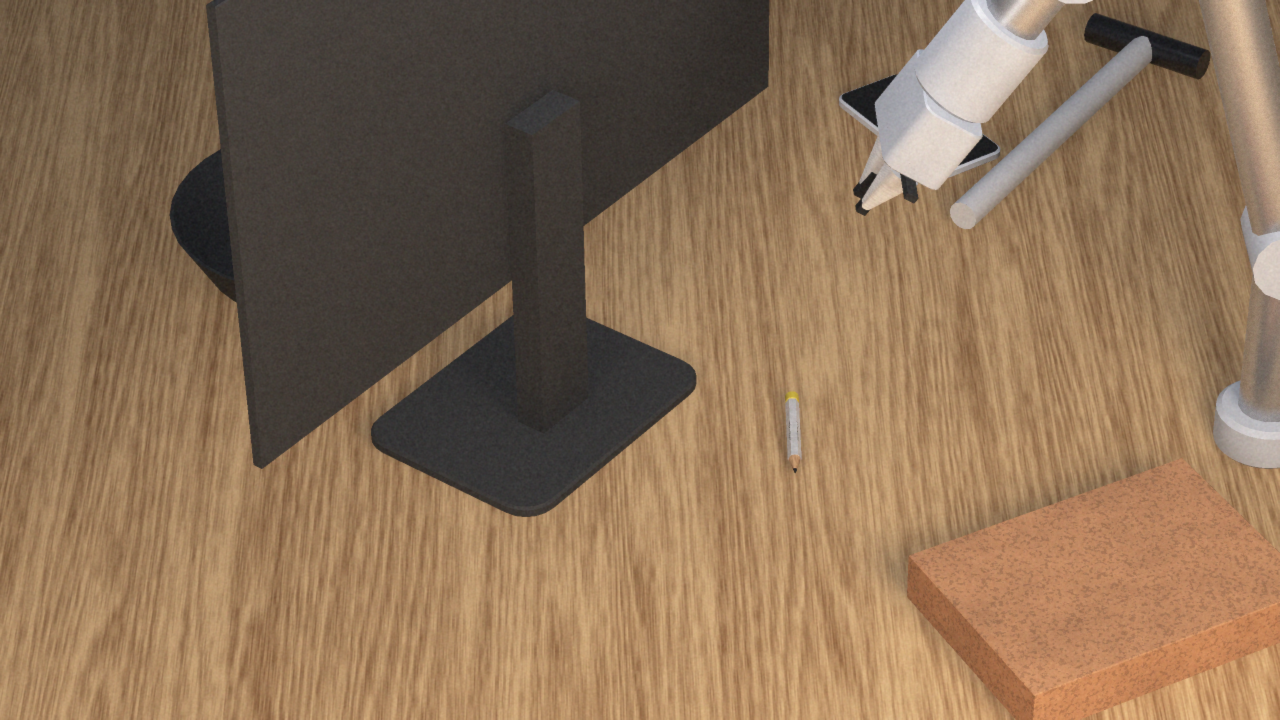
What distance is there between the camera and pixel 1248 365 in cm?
260.5

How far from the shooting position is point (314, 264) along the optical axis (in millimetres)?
2390

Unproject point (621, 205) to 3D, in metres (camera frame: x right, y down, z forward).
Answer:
(-0.015, -0.128, 2.922)

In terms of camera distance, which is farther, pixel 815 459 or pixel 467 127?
pixel 815 459

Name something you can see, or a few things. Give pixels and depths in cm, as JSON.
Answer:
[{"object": "monitor", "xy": [454, 204], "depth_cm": 250.2}, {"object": "pencil", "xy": [793, 429], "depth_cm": 266.5}]

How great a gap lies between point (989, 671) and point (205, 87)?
1.000m

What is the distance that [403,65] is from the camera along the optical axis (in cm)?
239.0

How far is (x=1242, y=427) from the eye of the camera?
2620 mm

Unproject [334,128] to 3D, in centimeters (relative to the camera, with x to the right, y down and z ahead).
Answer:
(-20.4, -15.4, 235.2)

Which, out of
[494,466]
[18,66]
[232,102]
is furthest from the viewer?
[18,66]

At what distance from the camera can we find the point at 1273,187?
2495 mm

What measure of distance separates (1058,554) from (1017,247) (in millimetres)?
434

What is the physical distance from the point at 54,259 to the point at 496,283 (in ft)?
1.545

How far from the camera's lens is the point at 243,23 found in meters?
2.232

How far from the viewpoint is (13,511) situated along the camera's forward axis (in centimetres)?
261.6

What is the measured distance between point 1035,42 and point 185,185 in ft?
2.590

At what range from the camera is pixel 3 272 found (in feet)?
9.379

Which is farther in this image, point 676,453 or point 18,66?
point 18,66
